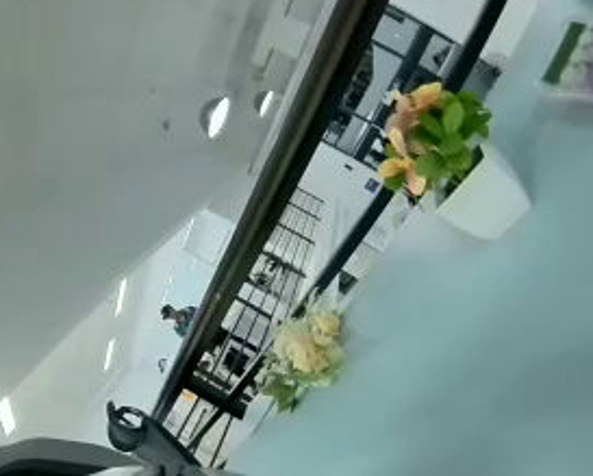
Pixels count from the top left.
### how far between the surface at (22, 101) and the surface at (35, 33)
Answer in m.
0.618

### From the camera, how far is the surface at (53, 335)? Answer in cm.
215.8

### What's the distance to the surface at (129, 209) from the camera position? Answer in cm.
369.9

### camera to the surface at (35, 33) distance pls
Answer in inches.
83.2

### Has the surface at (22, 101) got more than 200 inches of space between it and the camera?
No

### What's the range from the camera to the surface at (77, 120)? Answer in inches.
112.6

